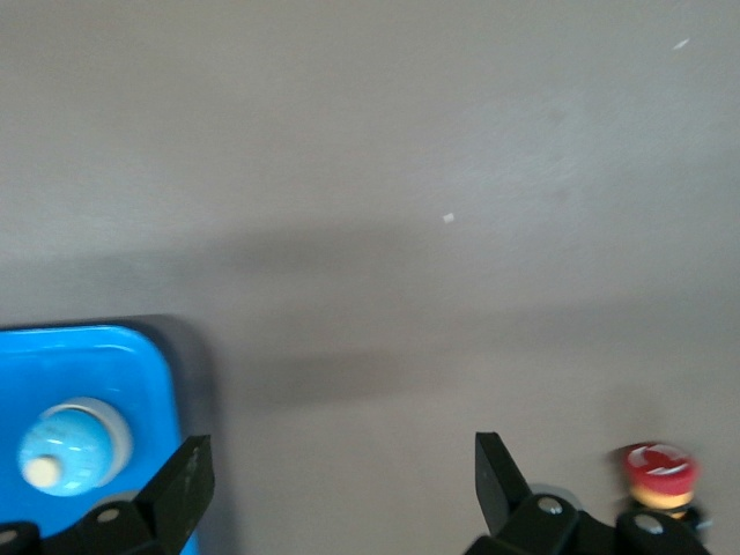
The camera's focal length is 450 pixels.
Input: Along the approach direction, how far must the gripper still advance to reach the blue tray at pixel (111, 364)? Report lengths in inches. Return JSON.
Output: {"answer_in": 5.9}
Input: The blue tray is to the right of the end effector, true? Return JSON.
Output: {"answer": false}
